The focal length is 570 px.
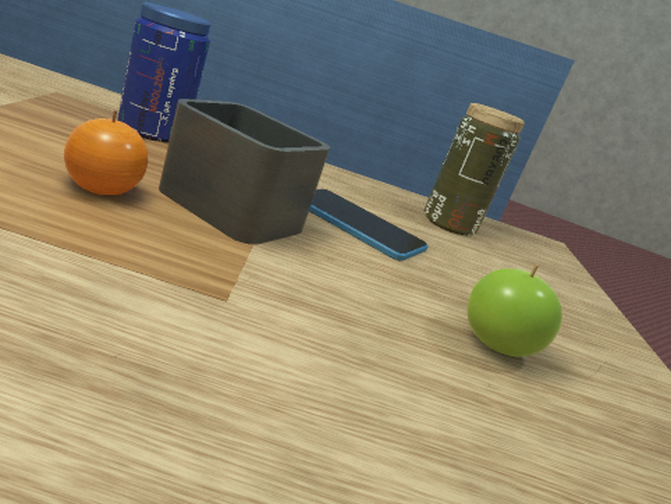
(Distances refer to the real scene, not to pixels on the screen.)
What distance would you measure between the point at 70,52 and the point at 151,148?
648 millimetres

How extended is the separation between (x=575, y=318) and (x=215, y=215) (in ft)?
1.192

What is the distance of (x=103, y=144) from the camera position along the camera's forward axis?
432 millimetres

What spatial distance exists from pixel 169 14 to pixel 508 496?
1.769 ft

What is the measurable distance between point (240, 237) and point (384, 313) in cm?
13.6

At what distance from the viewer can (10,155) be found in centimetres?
47.9

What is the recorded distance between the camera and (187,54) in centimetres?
60.5

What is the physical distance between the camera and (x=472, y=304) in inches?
17.40

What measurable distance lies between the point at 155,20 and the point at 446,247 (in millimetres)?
402

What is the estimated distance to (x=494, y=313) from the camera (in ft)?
1.387

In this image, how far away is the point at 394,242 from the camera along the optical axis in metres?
0.573

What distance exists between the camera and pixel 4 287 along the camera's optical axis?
1.047 feet

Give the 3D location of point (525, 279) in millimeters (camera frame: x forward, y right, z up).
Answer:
(431, 141, -20)

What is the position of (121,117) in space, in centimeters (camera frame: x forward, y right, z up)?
(63.4, -24.7, 15.5)

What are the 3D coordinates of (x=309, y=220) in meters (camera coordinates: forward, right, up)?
(0.575, -0.026, 0.032)

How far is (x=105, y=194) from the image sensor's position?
0.457 m

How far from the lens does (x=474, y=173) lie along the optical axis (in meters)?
0.658
